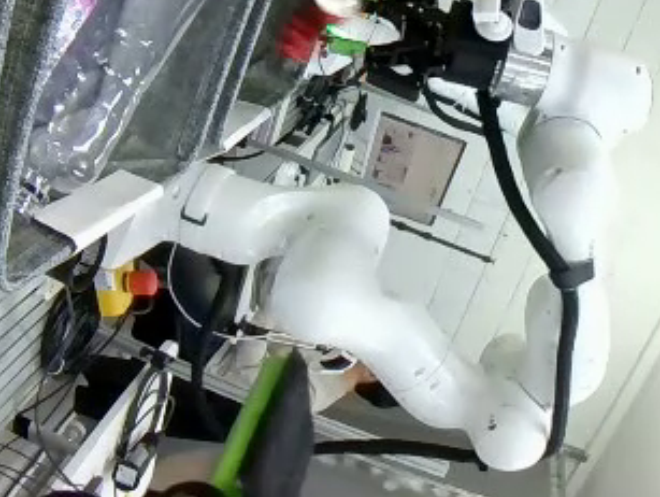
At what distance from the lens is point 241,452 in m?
0.12

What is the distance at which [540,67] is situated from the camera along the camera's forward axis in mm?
755

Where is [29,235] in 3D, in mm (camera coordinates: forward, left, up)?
(463, 188, 5)

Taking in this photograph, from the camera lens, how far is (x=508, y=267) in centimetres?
357.1

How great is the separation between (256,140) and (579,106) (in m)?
1.38

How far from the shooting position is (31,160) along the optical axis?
527 millimetres

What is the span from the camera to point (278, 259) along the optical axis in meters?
1.02

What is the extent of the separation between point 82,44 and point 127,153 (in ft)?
0.34

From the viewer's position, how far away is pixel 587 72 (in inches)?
30.23

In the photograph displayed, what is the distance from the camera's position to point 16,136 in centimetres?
35.7

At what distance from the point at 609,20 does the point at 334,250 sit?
9.416ft

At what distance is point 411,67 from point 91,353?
0.72 m

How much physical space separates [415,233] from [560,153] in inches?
106.29

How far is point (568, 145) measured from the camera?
31.14 inches

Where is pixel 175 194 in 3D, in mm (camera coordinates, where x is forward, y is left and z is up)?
(957, 193, 64)

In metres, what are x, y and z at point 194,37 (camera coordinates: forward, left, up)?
(0.613, 0.113, 0.168)

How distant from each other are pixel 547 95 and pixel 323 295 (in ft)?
1.12

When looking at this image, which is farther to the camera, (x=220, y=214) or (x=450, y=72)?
(x=220, y=214)

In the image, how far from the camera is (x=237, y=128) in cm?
76.4
